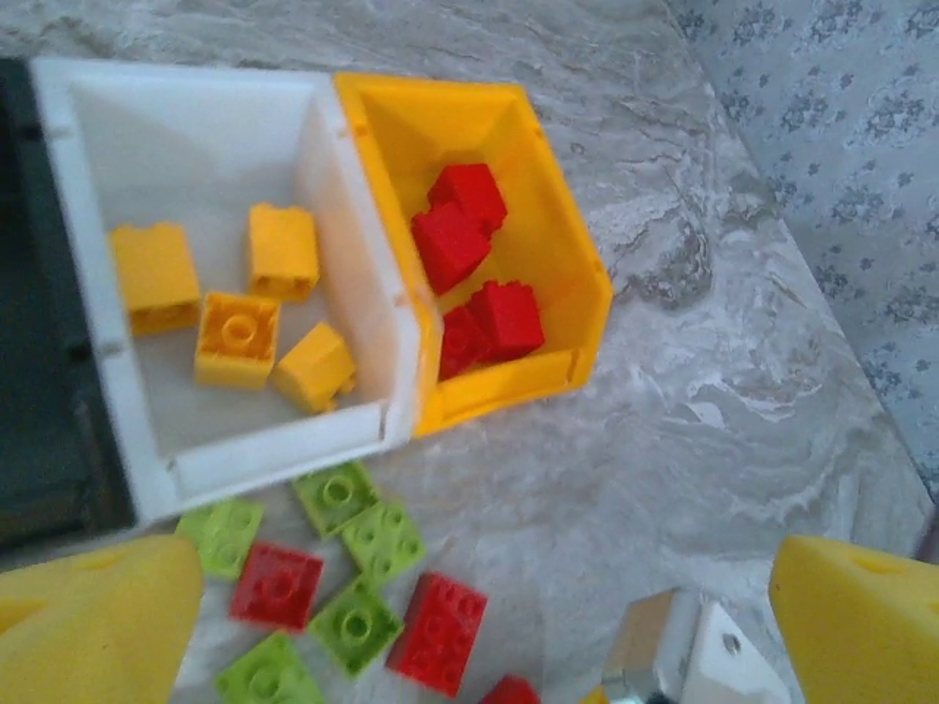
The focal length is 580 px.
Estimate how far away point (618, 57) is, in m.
0.544
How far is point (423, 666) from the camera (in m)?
0.263
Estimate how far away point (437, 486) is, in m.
0.318
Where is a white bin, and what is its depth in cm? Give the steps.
Location: (151, 143)
Endpoints: (188, 68), (290, 475)
Apparent size = √((290 - 188)² + (475 - 68)²) = 420 px
True size ≈ 18.3 cm
Depth = focal length · true size / apparent size = 580 · 18.3 / 420 = 25.3 cm
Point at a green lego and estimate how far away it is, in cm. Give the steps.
Location: (357, 624)
Endpoints: (331, 600), (379, 654)
Apparent size = √((379 - 331)² + (654 - 600)²) = 72 px
True size ≈ 3.2 cm
Depth = focal length · true size / apparent size = 580 · 3.2 / 72 = 25.8 cm
